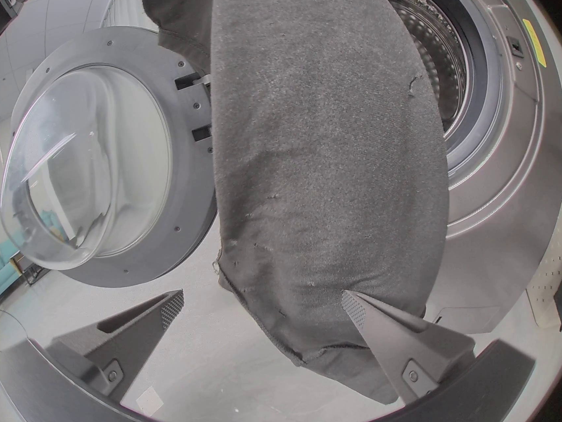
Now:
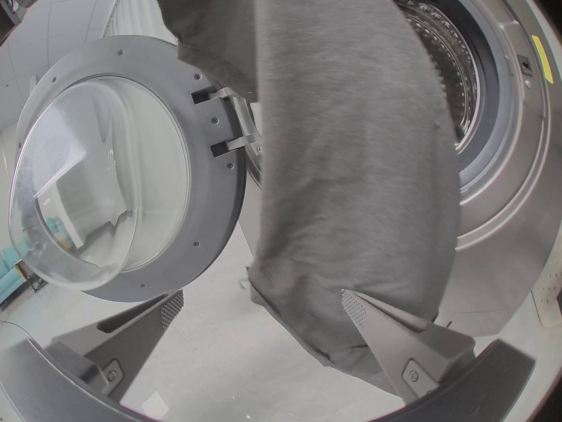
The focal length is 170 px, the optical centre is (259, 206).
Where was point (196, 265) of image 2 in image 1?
[177, 250]
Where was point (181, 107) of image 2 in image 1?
[164, 93]
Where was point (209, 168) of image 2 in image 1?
[190, 152]
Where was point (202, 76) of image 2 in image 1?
[186, 63]
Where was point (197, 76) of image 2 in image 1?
[181, 64]
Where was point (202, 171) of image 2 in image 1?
[183, 155]
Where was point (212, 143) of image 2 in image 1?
[193, 128]
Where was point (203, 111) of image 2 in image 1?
[186, 96]
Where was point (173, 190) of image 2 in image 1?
[154, 174]
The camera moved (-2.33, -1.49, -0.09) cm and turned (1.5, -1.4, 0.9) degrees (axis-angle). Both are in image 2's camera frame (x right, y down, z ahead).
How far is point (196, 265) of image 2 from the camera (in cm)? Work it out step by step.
Same point in image 1: (177, 250)
Lens distortion: too large to triangulate
Estimated depth: about 25.7 cm
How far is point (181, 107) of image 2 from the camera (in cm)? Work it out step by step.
Same point in image 1: (164, 93)
Lens distortion: too large to triangulate
Estimated depth: about 19.8 cm
